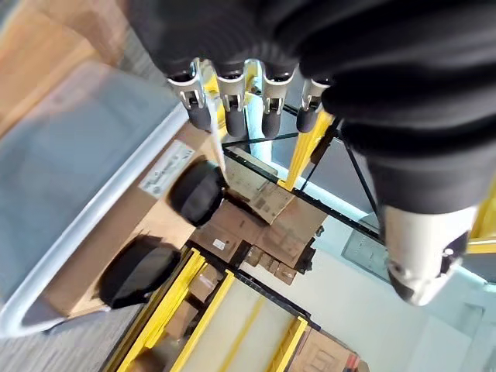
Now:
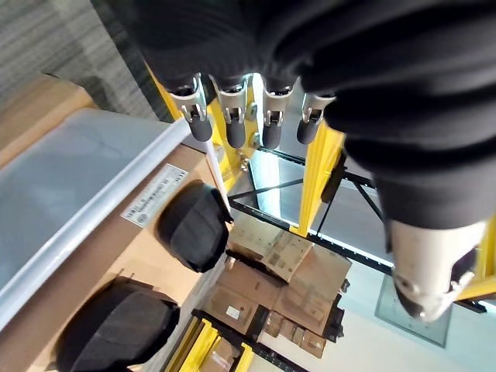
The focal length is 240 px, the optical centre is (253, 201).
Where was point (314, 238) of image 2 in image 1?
[298, 192]
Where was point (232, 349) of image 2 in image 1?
[217, 274]
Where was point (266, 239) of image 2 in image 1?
[255, 185]
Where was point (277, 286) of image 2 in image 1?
[260, 225]
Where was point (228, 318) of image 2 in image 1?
[214, 249]
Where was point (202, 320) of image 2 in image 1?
[192, 249]
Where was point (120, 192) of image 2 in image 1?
[137, 167]
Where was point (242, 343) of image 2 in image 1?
[225, 269]
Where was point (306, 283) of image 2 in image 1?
[286, 226]
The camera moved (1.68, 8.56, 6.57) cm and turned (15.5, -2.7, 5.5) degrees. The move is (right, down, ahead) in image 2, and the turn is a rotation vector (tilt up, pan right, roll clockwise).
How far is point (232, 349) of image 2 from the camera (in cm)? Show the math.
Same point in image 1: (217, 274)
Lens distortion: small
Corrected for the turn = (217, 274) rotated by (-15.5, 2.7, -5.5) degrees = (236, 356)
Disparity in y = 356 - 349 = 7 px, too small to triangulate
Estimated depth ~ 164.5 cm
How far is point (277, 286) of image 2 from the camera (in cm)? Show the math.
Same point in image 1: (260, 225)
Lens distortion: small
Corrected for the turn = (260, 225) rotated by (-15.5, 2.7, -5.5) degrees = (278, 293)
Disparity in y = 293 - 286 = 7 px, too small to triangulate
Estimated depth ~ 186.0 cm
